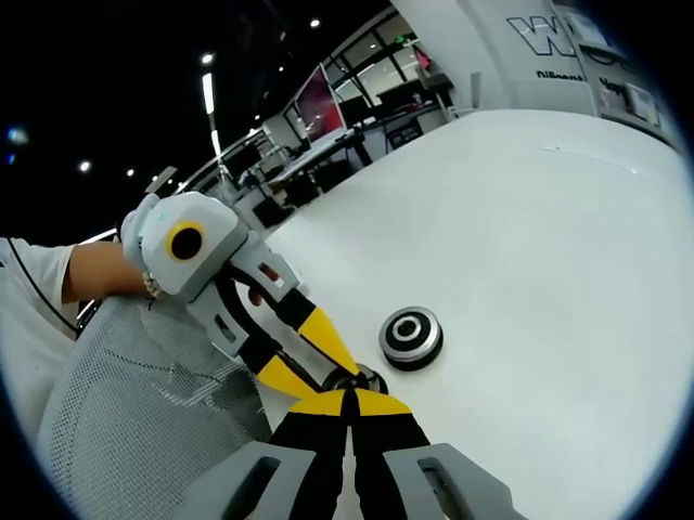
Between the surface at (489, 278) and the wheel at pixel (365, 378), how far is it? A rough figure will do.

About 12cm

For this image, determine the depth of the wheel at pixel (365, 378). A rough figure will do.

About 13cm

How far does the camera sit from the surface at (524, 316)? A rough figure will do.

About 12cm

i need the depth for the surface at (397, 158)
A rough figure will do.

About 52cm

How far is the surface at (426, 165) from where the picture was taken? A rough figure will do.

About 40cm

Along the viewing direction, how far away is the surface at (382, 334)? A rough figure will do.

About 15cm

What's the camera depth reading for the surface at (203, 321)? A rough figure will do.

About 14cm

Depth to the surface at (489, 278), please. A rough figure will do.

About 16cm

